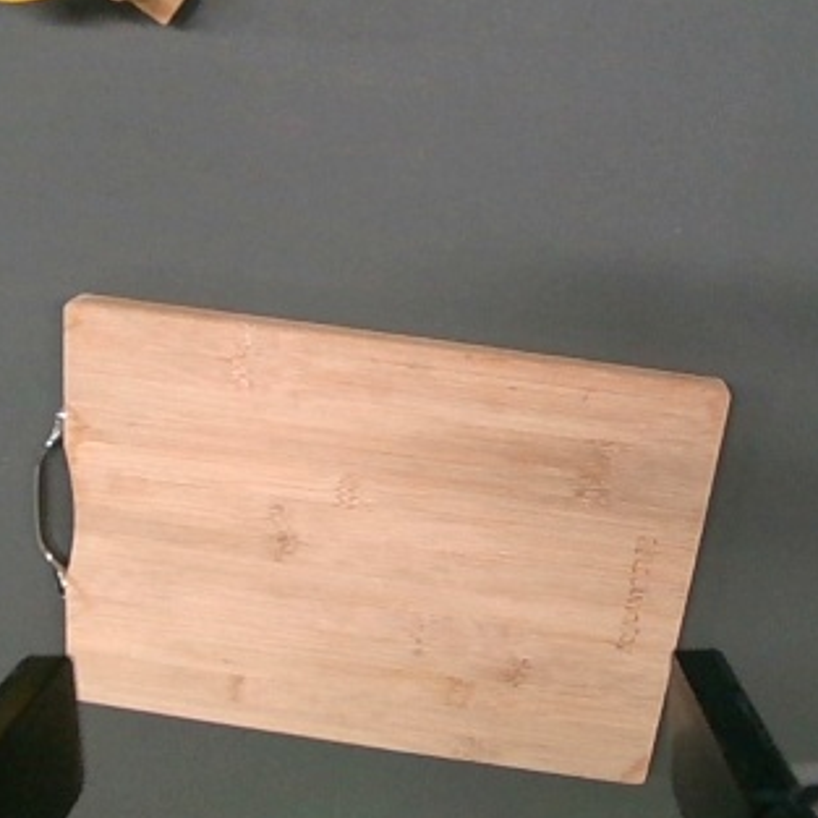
the cutting board measured width (mm): 324
